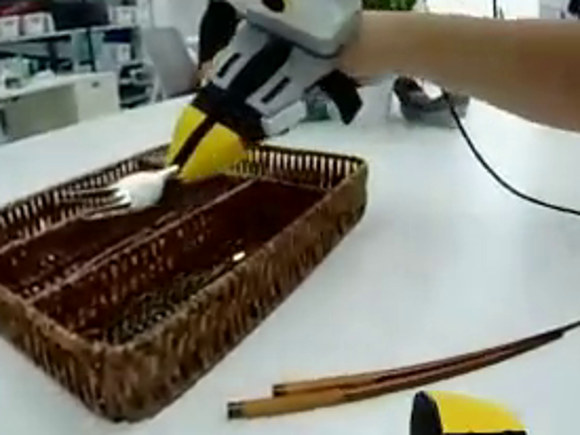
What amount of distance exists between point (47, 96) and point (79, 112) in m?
0.255

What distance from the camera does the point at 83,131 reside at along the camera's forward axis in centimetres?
91.0

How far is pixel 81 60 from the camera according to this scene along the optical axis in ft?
12.422

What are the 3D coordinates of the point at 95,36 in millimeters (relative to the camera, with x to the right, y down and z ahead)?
(-1865, -1797, 3842)

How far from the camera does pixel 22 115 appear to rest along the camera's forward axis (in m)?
2.489

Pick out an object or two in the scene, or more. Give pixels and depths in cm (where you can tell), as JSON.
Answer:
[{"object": "brown wicker tray", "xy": [152, 334], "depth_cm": 19.9}, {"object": "cable", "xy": [543, 203]}, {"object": "fork", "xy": [133, 188], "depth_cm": 26.4}]

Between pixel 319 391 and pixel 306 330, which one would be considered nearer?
pixel 319 391

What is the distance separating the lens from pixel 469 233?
1.318 ft

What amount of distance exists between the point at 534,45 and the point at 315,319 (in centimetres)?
25.4

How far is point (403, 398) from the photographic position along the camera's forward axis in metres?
0.224

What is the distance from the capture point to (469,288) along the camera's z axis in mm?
320

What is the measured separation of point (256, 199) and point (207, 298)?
185 millimetres

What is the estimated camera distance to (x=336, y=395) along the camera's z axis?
224mm

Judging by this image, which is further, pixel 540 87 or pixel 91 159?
pixel 91 159

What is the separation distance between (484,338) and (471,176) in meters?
0.326

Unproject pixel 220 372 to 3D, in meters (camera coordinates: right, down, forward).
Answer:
(-0.036, 0.090, 0.245)

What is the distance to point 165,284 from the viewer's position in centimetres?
31.5
